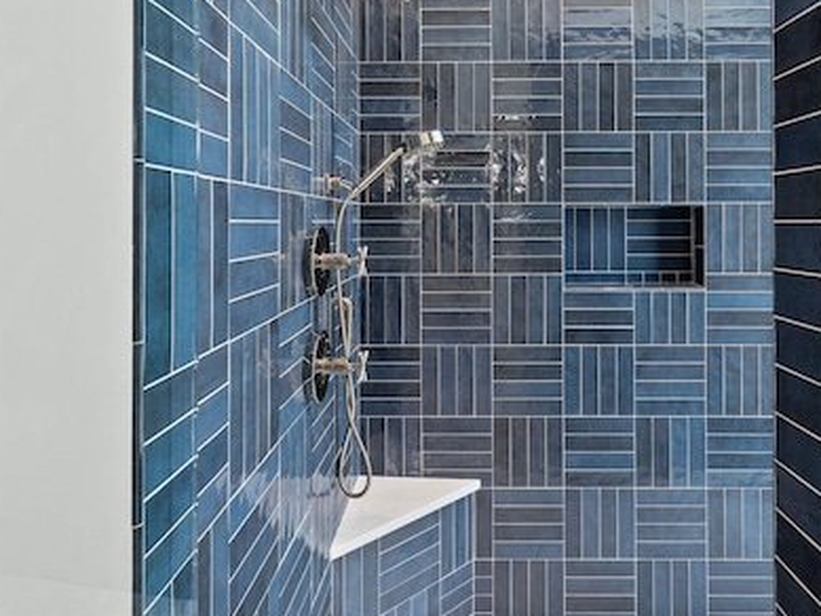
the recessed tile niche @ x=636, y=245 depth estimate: 308cm
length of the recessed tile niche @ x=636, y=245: 47cm
